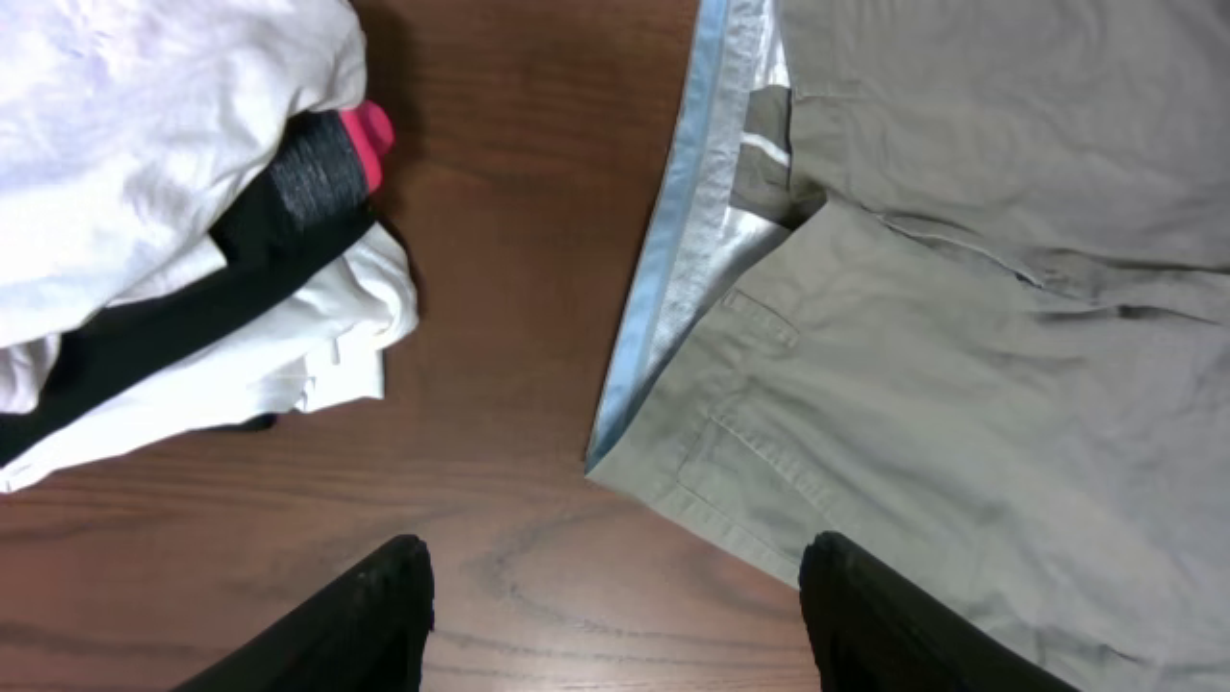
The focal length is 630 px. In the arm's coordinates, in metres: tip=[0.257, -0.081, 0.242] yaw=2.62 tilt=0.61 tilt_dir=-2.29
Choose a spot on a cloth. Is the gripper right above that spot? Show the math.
Cloth: pixel (156, 87)
Spot straight below the gripper: (553, 472)
Gap right in the image ~ -0.153 m
Gap up in the image ~ 0.144 m
Image right, in the arm's axes = (cos(yaw), sin(yaw)) = (cos(2.62), sin(2.62)) = (-0.867, 0.498)
Image up, in the arm's axes = (-sin(yaw), cos(yaw)) = (-0.498, -0.867)
Move = gap right * image right + gap up * image up = -0.153 * (-0.867, 0.498) + 0.144 * (-0.498, -0.867) = (0.061, -0.201) m
Goal = tip + move = (0.257, -0.081) + (0.061, -0.201) = (0.318, -0.282) m
Length of the move = sqrt(0.061**2 + (-0.201)**2) = 0.210 m
Lined up (within 0.02 m)? 0.210 >= 0.02, so no
